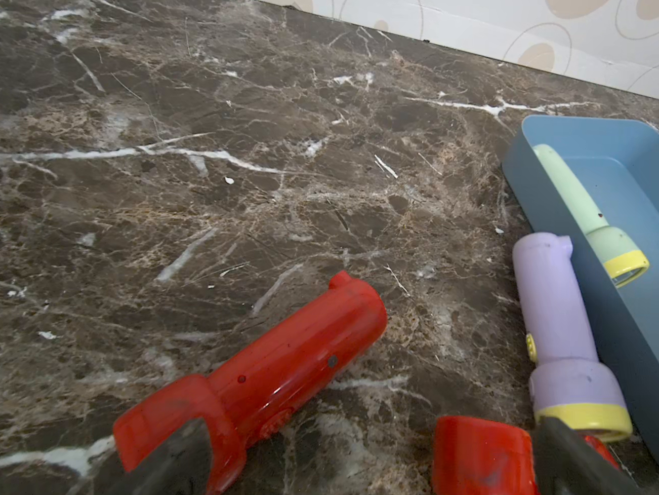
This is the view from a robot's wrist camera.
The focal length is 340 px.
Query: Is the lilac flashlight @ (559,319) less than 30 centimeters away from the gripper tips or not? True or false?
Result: True.
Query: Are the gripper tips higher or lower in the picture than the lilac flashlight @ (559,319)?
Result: Lower.
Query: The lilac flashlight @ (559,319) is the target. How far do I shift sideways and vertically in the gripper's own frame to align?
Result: Right: 11.4 centimeters, down: 4.3 centimeters.
